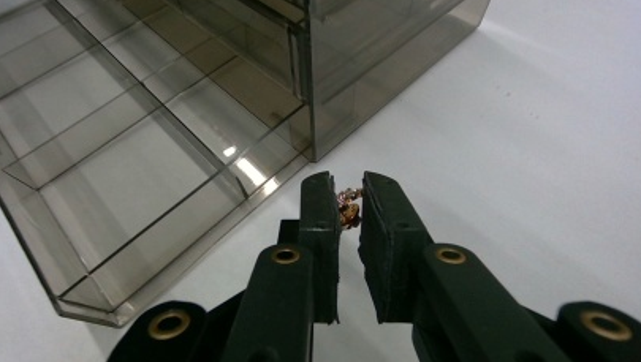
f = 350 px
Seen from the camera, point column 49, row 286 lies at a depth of ten centimetres.
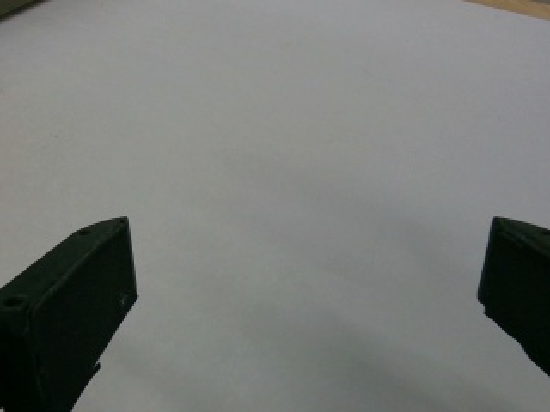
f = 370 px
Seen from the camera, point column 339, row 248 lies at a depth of sixteen centimetres.
